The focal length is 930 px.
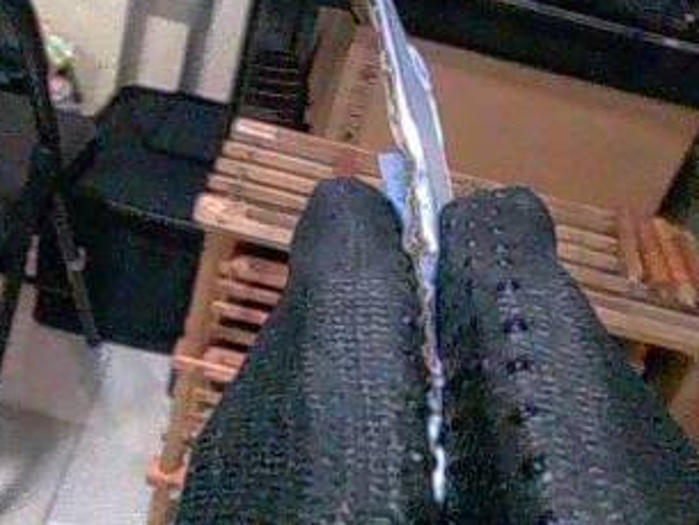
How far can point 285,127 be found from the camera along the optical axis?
115.3 centimetres

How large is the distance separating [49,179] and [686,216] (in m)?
0.83

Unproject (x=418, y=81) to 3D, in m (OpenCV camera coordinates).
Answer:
(0.008, -0.022, 0.110)

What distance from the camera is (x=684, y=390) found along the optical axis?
3.648ft

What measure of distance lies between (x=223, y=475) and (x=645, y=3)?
3.803ft

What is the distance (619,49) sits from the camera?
107.3 centimetres

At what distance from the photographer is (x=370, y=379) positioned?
6.6 cm

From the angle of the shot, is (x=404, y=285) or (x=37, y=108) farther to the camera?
(x=37, y=108)

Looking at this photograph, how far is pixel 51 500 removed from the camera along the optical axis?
1135mm

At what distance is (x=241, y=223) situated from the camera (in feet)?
3.01

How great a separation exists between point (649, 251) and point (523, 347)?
1.03 metres

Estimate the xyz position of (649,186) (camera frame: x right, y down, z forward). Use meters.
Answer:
(0.387, -0.098, 1.184)

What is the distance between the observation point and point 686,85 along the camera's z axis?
3.586 feet

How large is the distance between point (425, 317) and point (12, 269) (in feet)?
3.05

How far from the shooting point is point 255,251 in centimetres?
120.6

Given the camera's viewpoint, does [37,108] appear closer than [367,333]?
No

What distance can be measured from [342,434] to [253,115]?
109.3 cm

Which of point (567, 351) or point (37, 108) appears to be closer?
point (567, 351)

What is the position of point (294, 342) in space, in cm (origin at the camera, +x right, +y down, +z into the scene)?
(-0.4, 0.6, 7.0)

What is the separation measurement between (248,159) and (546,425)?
98.7cm

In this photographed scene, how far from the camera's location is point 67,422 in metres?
1.24
